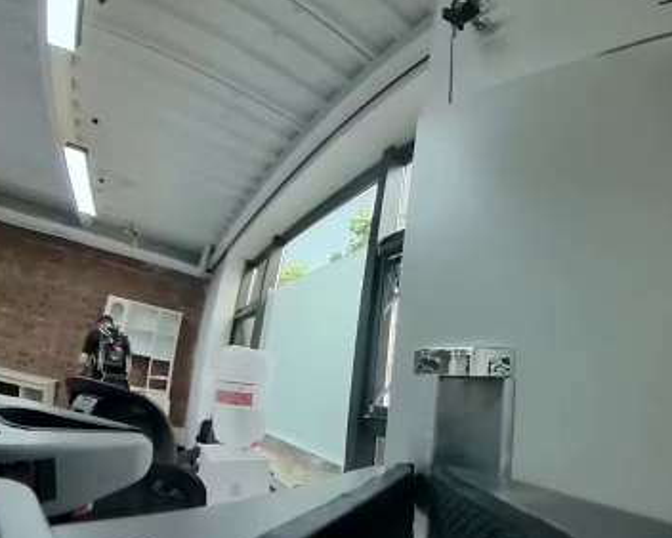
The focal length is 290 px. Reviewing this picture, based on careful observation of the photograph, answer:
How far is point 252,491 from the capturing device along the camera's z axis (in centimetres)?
105.9

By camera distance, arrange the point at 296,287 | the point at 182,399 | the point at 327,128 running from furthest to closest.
the point at 182,399
the point at 296,287
the point at 327,128

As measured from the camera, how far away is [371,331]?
127.8 centimetres

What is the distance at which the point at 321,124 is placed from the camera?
70.61 inches

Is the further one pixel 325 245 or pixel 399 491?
pixel 325 245

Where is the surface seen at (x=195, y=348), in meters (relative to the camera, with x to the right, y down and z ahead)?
(-1.892, 0.967, 3.780)

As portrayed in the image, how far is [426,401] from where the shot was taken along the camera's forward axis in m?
0.10

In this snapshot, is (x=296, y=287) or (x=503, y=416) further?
(x=296, y=287)

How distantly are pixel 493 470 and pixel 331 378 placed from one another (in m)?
1.65

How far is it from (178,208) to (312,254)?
1924mm

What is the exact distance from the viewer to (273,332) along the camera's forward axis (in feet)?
8.14

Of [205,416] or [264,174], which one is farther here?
[205,416]

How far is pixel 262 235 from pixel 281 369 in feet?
4.67

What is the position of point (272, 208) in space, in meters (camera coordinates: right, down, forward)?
(-0.545, -0.509, 2.569)

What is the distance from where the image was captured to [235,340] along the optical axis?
3.33 meters

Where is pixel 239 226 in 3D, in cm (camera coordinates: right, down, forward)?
(-99.8, -45.2, 313.2)

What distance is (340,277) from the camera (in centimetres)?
183.8

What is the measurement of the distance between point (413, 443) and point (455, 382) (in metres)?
0.03

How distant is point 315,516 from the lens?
0.06 metres

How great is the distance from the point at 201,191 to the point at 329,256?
172.3cm

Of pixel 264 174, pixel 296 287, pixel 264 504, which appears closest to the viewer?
pixel 264 504

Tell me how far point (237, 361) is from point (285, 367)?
3.087ft

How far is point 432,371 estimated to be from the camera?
106 millimetres
